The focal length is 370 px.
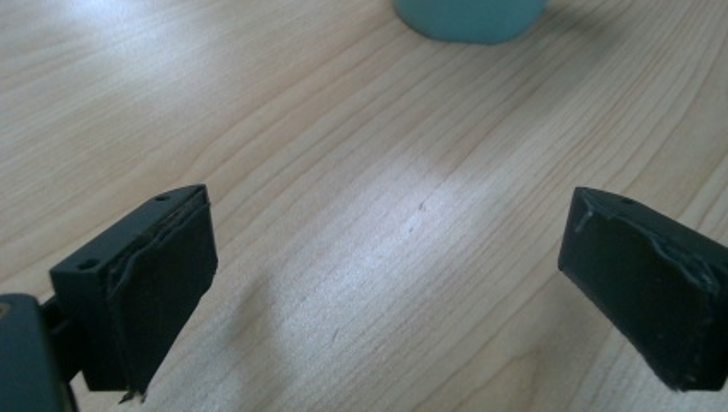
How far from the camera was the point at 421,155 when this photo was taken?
0.454 ft

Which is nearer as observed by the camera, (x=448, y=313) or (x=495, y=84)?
(x=448, y=313)

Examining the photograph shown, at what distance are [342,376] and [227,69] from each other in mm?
134

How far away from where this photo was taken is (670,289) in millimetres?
62

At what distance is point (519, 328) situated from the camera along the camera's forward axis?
0.109 m

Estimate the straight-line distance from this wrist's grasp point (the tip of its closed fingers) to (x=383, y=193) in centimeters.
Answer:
2.1

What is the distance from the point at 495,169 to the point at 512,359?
0.065m

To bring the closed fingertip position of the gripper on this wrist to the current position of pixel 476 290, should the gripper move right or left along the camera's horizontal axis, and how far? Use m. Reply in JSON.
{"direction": "right", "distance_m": 0.025}

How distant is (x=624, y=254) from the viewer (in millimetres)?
71

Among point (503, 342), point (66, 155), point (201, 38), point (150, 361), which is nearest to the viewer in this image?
point (150, 361)

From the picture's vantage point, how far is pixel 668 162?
0.136 metres

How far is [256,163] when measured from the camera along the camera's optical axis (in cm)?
13.8

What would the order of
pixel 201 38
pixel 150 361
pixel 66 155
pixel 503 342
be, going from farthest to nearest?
pixel 201 38 → pixel 66 155 → pixel 503 342 → pixel 150 361

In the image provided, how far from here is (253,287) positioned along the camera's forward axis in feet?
0.380

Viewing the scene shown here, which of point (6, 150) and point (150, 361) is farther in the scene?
point (6, 150)

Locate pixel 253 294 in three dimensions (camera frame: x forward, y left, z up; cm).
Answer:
(11.5, 3.4, -2.7)

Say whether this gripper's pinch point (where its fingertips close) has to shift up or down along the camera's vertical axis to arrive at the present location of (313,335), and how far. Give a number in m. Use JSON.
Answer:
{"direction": "down", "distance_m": 0.036}

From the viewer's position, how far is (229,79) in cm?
15.9

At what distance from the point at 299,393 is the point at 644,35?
206mm

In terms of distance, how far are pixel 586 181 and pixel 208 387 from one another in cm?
13.9

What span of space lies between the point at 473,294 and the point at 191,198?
0.273ft

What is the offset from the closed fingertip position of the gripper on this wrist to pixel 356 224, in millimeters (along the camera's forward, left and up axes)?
(14, 13, -4)

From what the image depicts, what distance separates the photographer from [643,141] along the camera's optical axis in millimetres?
140

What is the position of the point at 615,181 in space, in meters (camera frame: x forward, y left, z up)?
(0.132, -0.090, 0.009)

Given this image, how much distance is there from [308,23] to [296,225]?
0.106 metres

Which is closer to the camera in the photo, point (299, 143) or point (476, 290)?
point (476, 290)

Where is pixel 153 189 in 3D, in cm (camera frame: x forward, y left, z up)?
(13.3, 7.6, 0.6)
